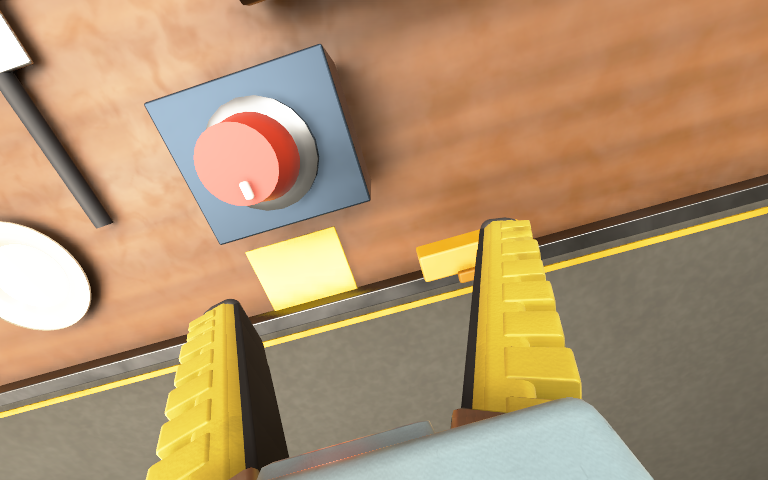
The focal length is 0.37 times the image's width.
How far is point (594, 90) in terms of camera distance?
0.31 meters

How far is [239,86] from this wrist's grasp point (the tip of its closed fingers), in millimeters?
186

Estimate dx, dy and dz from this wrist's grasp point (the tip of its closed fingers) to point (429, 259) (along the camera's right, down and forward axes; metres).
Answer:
(0.045, -0.005, 0.109)

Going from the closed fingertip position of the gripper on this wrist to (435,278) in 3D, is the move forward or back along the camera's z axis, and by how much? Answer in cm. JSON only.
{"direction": "forward", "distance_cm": 11.5}

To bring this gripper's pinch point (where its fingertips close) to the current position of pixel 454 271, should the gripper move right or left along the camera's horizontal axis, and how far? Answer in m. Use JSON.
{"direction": "right", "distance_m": 0.066}

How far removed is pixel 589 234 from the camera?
13.60 inches

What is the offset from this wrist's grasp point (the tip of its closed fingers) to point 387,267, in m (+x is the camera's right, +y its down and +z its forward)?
(0.012, 0.013, 0.235)

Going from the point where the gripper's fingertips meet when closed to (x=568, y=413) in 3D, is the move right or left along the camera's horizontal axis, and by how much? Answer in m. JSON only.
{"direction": "right", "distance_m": 0.034}

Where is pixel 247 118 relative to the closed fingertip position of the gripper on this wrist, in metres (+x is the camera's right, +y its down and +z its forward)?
(-0.080, -0.099, 0.059)

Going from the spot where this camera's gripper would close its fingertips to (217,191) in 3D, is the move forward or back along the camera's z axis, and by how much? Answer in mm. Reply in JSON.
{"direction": "forward", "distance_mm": 60}

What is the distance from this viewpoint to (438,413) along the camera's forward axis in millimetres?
1670

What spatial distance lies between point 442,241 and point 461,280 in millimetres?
37

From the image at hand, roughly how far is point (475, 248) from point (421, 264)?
0.147 feet

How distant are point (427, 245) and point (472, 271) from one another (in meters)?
0.04

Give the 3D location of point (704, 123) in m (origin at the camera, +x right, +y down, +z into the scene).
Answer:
(0.338, -0.123, 0.324)

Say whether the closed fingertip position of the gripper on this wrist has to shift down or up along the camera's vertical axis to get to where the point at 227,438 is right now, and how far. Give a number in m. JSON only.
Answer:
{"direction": "down", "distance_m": 0.024}

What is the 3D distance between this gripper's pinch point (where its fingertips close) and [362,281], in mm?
244

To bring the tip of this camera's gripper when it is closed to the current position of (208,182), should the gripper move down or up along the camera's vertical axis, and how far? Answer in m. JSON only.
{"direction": "up", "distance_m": 0.058}

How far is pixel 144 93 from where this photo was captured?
0.29 m

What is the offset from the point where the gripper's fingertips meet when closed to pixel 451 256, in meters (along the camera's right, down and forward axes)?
(0.062, -0.008, 0.108)
